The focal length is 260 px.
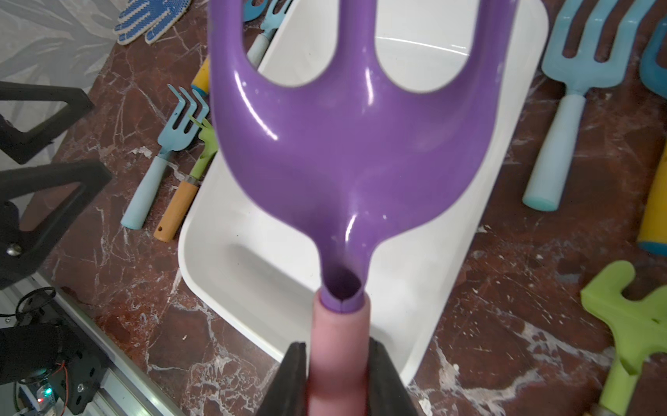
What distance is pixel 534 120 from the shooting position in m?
0.260

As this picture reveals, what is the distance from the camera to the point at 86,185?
0.169 m

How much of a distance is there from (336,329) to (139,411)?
15.70 inches

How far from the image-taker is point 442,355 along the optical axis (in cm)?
24.4

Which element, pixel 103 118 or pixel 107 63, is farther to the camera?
pixel 107 63

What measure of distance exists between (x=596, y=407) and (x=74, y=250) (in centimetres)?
65.4

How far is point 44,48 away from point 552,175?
0.808 meters

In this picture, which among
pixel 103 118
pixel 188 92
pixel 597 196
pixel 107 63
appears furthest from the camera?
pixel 107 63

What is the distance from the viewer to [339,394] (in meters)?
0.077

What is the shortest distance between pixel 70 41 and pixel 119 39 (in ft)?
0.331

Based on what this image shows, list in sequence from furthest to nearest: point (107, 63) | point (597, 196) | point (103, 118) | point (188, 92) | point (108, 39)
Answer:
point (108, 39) > point (107, 63) > point (103, 118) > point (188, 92) > point (597, 196)

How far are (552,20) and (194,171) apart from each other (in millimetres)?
452

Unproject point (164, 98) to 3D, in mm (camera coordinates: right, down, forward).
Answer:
(-279, -169, 432)

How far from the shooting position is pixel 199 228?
27.7 cm

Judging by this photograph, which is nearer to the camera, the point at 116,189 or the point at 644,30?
the point at 644,30

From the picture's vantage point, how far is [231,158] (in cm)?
7.2

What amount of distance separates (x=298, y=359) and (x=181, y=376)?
32.5cm

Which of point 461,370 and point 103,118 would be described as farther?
point 103,118

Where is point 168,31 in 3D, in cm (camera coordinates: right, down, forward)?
(-29.7, -29.6, 46.7)

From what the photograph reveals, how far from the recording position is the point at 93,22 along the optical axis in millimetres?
522

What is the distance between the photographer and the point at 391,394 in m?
0.069

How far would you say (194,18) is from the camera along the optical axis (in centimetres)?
45.2

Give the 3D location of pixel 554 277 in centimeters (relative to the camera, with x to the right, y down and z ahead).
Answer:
(19.4, 5.6, 23.0)
